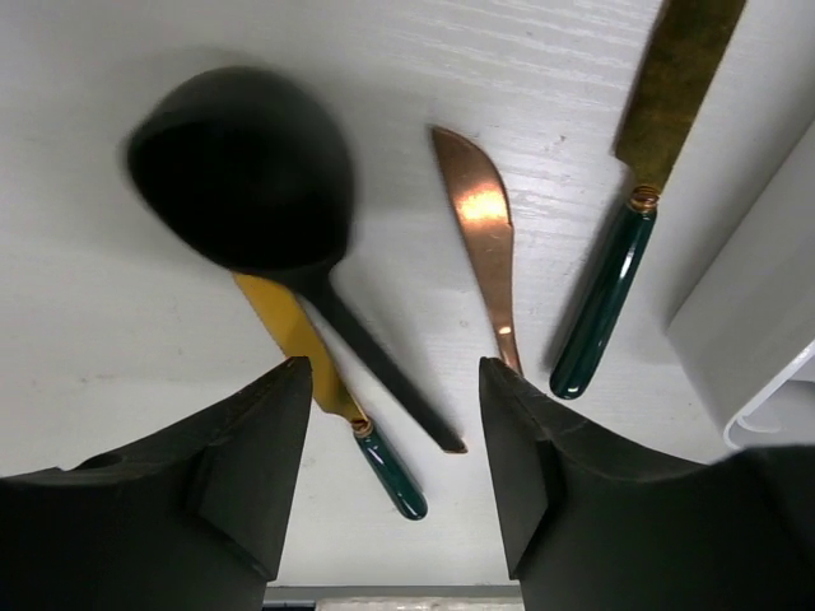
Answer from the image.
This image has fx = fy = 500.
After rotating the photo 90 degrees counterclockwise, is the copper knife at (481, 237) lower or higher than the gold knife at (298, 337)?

Higher.

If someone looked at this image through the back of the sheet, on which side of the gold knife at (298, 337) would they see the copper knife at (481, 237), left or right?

Left.

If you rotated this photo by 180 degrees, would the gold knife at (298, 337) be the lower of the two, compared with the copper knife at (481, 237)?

No.

